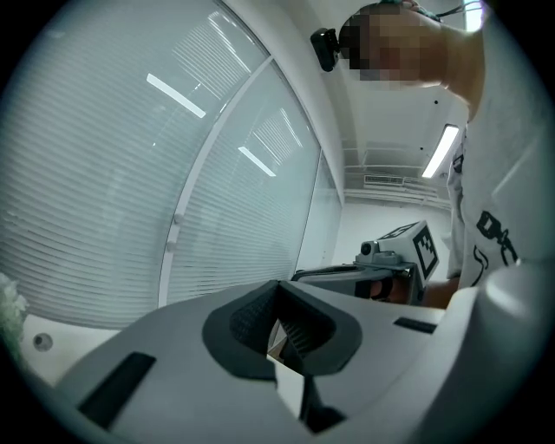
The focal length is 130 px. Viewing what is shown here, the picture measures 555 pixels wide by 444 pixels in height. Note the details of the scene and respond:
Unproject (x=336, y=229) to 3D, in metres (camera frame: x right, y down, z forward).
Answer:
(1.366, 0.208, 2.892)

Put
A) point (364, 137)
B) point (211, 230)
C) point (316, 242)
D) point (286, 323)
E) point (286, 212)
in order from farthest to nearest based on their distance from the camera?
point (364, 137) > point (316, 242) > point (286, 212) > point (211, 230) > point (286, 323)

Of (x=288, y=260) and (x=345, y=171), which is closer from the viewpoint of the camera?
(x=288, y=260)

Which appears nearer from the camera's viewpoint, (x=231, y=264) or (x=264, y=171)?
(x=231, y=264)

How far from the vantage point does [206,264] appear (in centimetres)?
50.4

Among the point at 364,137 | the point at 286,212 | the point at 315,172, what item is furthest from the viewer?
the point at 364,137

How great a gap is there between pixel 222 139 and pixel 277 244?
0.723m

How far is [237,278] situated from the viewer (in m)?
0.651

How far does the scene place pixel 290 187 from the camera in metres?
0.988

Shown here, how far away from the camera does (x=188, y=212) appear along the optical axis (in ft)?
1.392

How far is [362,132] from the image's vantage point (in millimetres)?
2084

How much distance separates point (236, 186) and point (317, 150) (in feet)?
4.129

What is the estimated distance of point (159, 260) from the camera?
34.5 centimetres

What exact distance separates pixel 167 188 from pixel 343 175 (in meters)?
3.543

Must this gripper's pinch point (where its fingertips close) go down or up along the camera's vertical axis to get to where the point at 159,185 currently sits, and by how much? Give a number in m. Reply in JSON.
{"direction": "up", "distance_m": 0.167}

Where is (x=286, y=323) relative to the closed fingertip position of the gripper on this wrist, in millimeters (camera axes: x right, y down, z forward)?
(-1, 32, -18)

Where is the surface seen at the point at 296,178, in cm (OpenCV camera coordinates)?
(14.7, -35.2, 104.8)

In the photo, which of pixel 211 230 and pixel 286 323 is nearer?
pixel 286 323

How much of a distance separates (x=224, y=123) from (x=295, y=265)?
1.222 m

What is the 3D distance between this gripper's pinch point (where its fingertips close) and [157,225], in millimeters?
462

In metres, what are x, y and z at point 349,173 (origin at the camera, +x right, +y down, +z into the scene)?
(1.984, -1.297, 3.249)

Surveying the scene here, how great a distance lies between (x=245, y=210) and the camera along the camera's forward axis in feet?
2.160

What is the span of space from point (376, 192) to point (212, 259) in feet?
11.665

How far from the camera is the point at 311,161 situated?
1.291 metres

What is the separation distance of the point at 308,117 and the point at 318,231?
1335 millimetres

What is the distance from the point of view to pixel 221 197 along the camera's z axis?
534 millimetres

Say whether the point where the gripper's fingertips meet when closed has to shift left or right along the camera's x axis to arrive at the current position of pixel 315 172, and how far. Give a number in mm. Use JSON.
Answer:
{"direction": "right", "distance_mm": 408}
